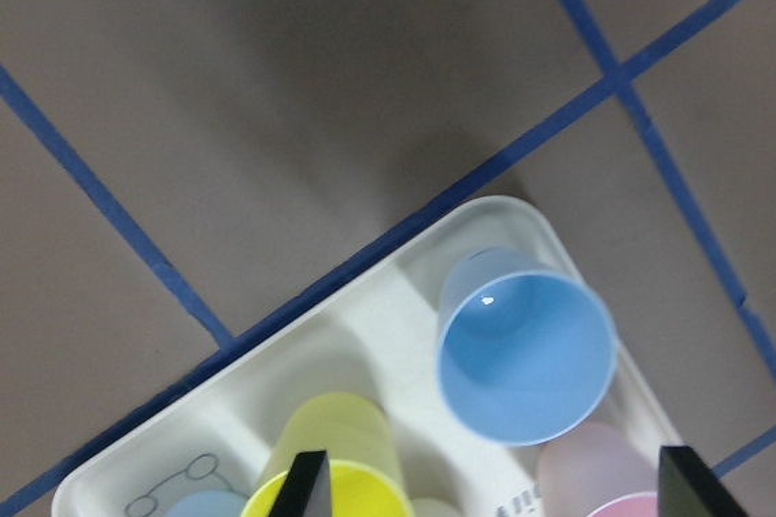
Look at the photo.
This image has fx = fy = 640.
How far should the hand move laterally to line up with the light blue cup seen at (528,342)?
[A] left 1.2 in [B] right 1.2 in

[B] right 1.2 in

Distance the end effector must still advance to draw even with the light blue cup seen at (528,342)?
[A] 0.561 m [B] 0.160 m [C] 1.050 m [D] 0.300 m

[B] 0.160 m

